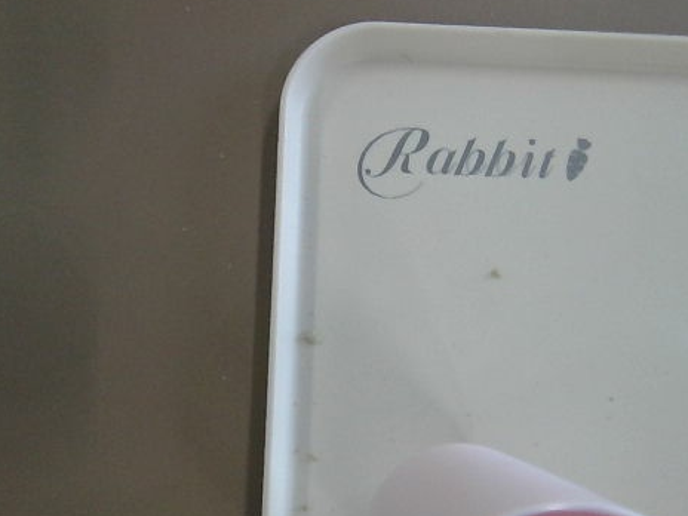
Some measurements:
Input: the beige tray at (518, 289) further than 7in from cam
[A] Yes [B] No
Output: [A] Yes
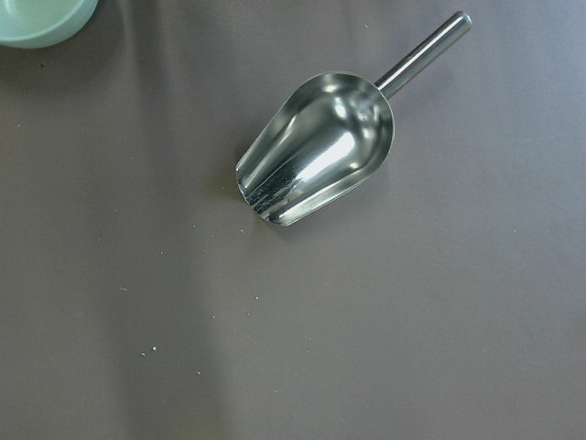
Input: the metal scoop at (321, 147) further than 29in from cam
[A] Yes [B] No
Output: [B] No
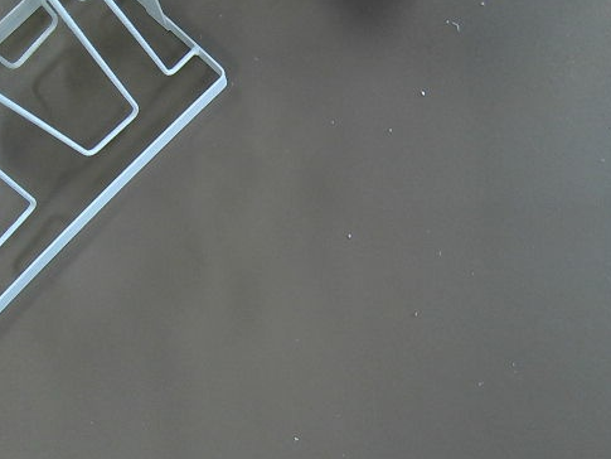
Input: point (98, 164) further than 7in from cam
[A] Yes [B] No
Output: [A] Yes
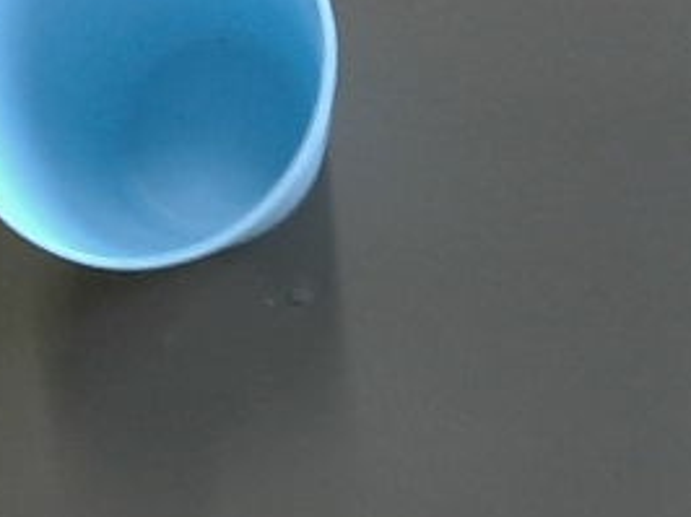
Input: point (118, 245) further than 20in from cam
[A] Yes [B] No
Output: [B] No
